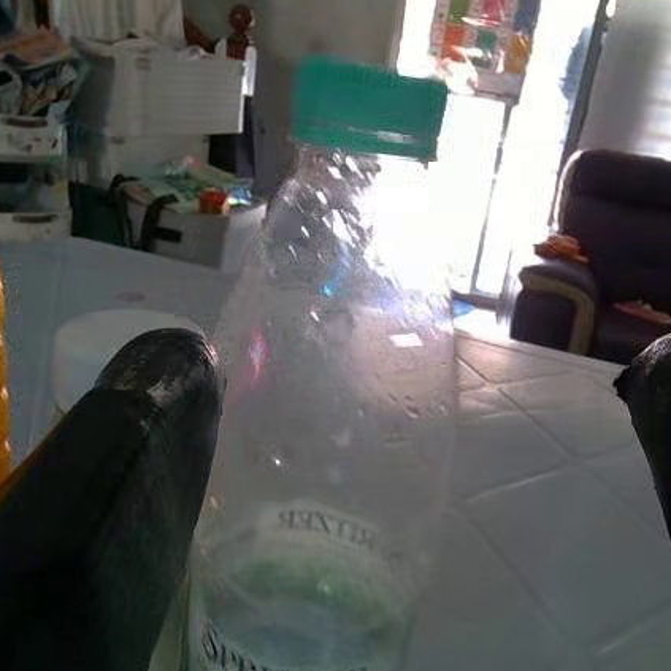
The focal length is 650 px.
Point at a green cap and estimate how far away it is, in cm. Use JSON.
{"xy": [357, 108], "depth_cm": 12.6}
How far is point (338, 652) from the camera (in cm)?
14.0
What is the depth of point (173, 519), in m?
0.08
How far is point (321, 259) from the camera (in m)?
0.13
